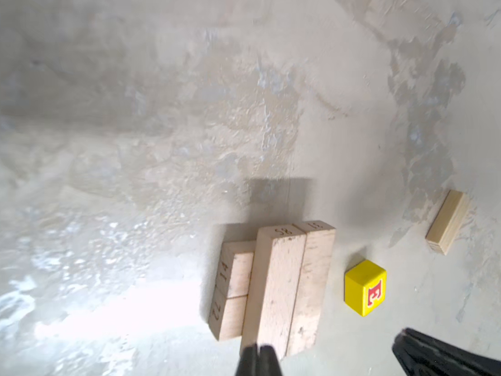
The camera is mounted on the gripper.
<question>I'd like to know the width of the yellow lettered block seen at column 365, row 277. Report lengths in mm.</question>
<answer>34 millimetres</answer>
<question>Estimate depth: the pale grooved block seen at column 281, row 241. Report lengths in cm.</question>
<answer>16.2 centimetres</answer>
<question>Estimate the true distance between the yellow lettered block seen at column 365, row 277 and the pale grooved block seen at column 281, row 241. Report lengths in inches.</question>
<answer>4.7 inches</answer>
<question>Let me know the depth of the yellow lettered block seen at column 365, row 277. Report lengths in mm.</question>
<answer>242 millimetres</answer>
